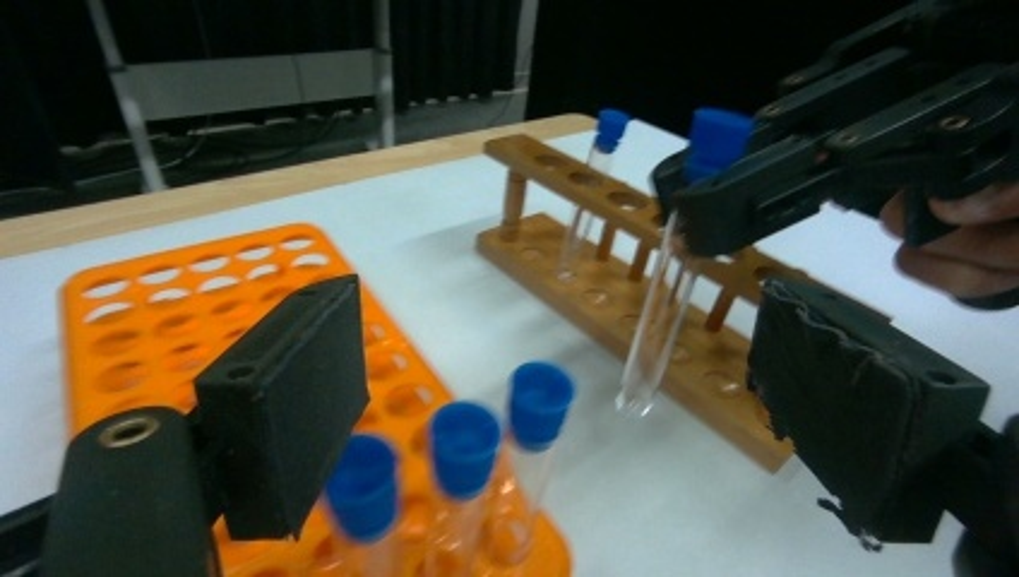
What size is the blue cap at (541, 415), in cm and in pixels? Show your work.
Actual size ≈ 2.1 cm
Endpoints: (541, 364), (541, 450)
Apparent size = 450 − 364 = 86 px
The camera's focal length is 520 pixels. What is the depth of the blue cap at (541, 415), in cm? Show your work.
Depth = focal length × actual size / apparent size = 520 × 2.1 / 86 = 12.7 cm
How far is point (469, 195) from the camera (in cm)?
46.2
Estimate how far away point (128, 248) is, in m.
0.349
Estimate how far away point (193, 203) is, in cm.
44.2
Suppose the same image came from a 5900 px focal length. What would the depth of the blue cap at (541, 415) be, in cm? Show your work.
Depth = focal length × actual size / apparent size = 5900 × 2.1 / 86 = 144.1 cm
